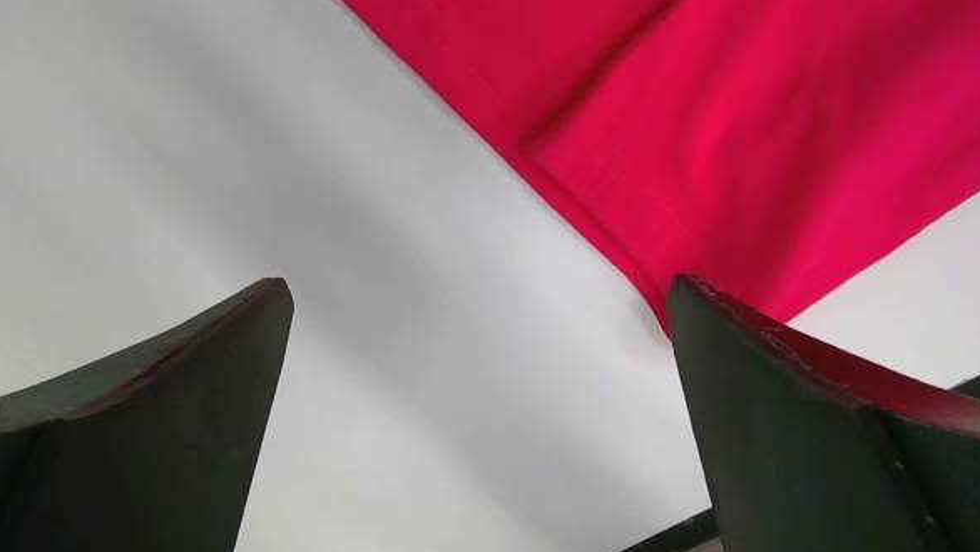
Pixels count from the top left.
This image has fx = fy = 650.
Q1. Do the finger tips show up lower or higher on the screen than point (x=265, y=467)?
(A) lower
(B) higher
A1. (B) higher

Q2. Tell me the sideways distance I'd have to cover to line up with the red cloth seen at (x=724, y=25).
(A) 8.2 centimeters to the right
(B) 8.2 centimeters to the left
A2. (A) 8.2 centimeters to the right

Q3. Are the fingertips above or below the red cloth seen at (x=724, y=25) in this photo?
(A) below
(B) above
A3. (A) below

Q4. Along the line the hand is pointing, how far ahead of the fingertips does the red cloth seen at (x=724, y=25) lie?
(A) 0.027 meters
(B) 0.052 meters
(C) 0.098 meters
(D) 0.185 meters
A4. (C) 0.098 meters

